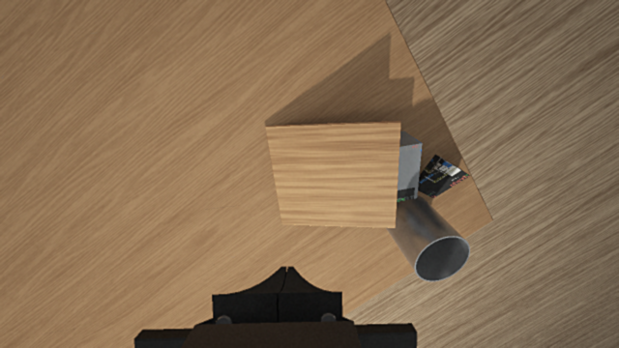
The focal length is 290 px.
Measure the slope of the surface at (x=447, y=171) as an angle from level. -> roughly 25°
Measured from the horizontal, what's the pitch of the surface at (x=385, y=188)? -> roughly 20°
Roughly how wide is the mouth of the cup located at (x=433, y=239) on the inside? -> roughly 72 mm
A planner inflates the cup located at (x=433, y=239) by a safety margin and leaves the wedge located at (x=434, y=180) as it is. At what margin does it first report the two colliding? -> roughly 6 mm
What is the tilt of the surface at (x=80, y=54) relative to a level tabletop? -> roughly 0°
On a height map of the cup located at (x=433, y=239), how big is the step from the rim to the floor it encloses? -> roughly 96 mm
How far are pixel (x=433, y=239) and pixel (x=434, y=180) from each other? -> roughly 99 mm
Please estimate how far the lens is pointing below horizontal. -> roughly 61°
